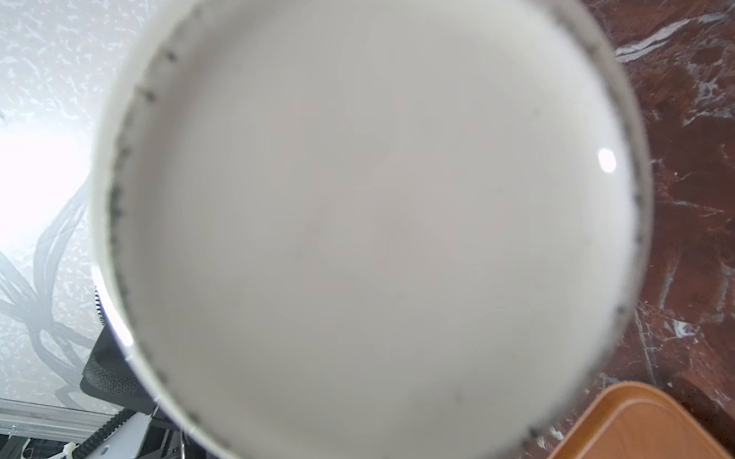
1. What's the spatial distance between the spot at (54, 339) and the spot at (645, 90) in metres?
0.856 metres
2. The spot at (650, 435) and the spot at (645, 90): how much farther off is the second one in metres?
0.062 metres
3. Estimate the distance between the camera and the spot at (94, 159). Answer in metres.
0.499 metres
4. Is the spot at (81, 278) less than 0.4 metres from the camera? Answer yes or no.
No
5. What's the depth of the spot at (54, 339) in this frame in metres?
0.626 metres
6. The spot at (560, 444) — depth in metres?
0.275 metres
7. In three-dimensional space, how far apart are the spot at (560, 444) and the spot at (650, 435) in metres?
0.061 metres
